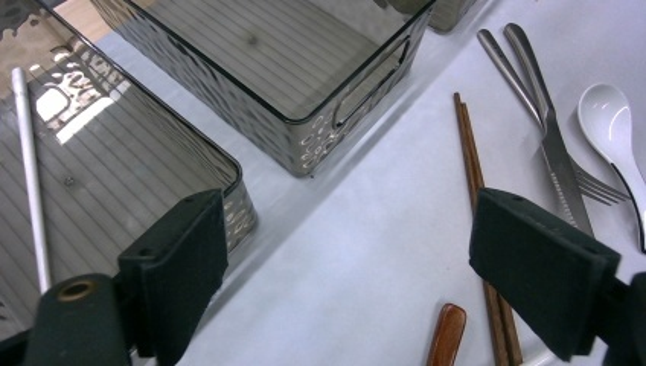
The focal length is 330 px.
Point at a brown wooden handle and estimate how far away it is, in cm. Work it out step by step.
Location: (451, 319)
Edge pixels: (435, 333), (458, 340)
Span in the image = √((458 - 435)² + (340 - 333)²) = 24 px
Actual span ≈ 1.5 cm
Distance from the camera = focal length · actual span / span in the image = 330 · 1.5 / 24 = 20.6 cm
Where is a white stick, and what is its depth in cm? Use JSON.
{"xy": [19, 81], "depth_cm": 27.6}
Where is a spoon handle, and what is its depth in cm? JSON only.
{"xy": [626, 170], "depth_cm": 24.7}
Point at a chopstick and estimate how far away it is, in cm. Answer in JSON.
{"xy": [502, 342], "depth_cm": 20.8}
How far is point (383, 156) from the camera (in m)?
0.262
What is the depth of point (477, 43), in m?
0.311
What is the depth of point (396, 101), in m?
0.282
